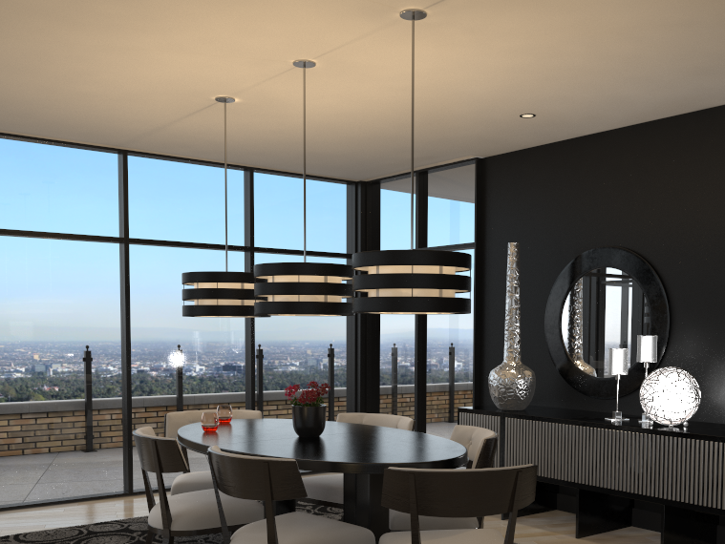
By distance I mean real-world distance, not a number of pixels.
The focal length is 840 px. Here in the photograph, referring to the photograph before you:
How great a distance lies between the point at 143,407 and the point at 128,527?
1.48 metres

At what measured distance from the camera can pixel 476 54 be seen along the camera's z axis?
4.44 metres

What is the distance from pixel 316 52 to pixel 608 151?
245 cm

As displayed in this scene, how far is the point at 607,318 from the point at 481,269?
1.34m

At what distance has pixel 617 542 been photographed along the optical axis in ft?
16.7

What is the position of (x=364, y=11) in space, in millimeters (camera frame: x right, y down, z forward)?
(13, -1131, 3901)

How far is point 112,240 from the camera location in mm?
6750

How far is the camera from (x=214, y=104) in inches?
216

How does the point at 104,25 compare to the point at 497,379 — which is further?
the point at 497,379

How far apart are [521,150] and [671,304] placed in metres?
1.82

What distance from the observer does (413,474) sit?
316cm

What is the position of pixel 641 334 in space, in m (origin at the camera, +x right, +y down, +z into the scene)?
(1.88, 0.42, 5.60)

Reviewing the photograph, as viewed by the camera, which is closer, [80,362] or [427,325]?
[80,362]

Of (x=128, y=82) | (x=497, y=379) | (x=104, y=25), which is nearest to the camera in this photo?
(x=104, y=25)

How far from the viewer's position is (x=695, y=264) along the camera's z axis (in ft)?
17.5

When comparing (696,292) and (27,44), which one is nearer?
(27,44)

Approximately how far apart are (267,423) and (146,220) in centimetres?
257

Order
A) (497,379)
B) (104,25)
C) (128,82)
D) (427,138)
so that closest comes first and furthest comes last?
(104,25) < (128,82) < (497,379) < (427,138)

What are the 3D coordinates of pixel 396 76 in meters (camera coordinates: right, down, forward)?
(0.19, -1.07, 4.84)

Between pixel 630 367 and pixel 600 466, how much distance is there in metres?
0.85

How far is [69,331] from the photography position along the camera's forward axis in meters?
6.56

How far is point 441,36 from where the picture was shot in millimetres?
4191

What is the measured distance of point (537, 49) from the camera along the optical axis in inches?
171
